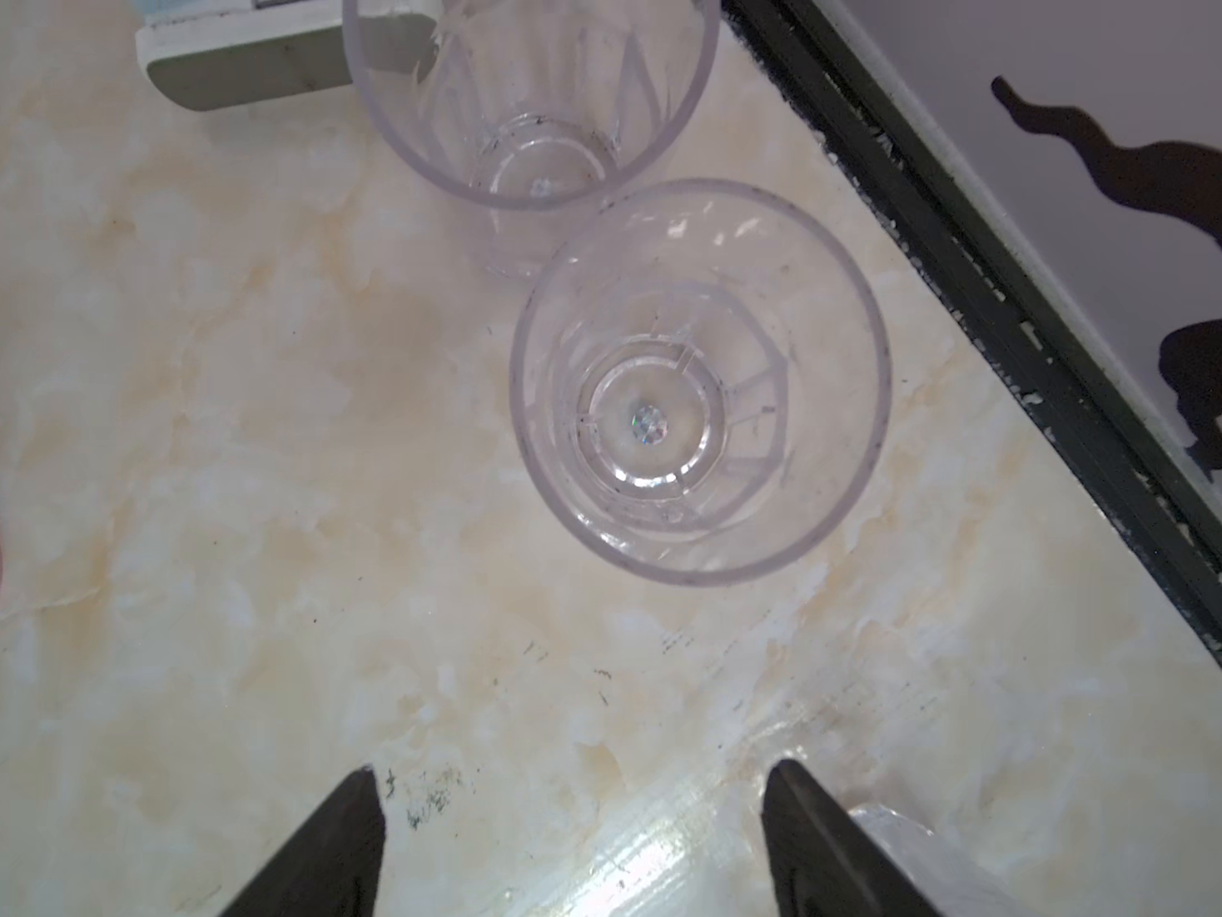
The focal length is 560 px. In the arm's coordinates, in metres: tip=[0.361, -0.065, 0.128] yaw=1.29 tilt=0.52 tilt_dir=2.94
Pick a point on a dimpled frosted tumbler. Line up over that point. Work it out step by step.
Dimpled frosted tumbler: pixel (531, 102)
Where the gripper would land: (581, 635)
Error right in the image: about -0.016 m
Error up in the image: about 0.187 m
Image right, in the arm's axes = (cos(yaw), sin(yaw)) = (cos(1.29), sin(1.29)) = (0.277, 0.961)
Image up, in the arm's axes = (-sin(yaw), cos(yaw)) = (-0.961, 0.277)
Move = error right * image right + error up * image up = -0.016 * (0.277, 0.961) + 0.187 * (-0.961, 0.277) = (-0.184, 0.036) m
New position = tip + move = (0.361, -0.065) + (-0.184, 0.036) = (0.177, -0.029) m
Length of the move = sqrt((-0.184)^2 + 0.036^2) = 0.187 m
Already lined up (within 0.02 m)? 0.187 >= 0.02, so no
